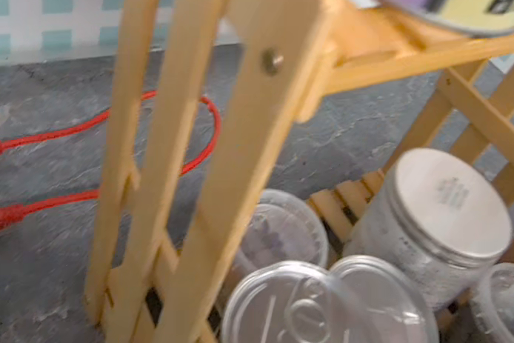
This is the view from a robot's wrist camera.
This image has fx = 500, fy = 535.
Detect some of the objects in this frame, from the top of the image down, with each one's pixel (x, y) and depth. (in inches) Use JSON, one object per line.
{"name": "white lidded jar", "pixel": [434, 217], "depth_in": 12.4}
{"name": "white lidded jar", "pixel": [282, 227], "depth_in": 12.8}

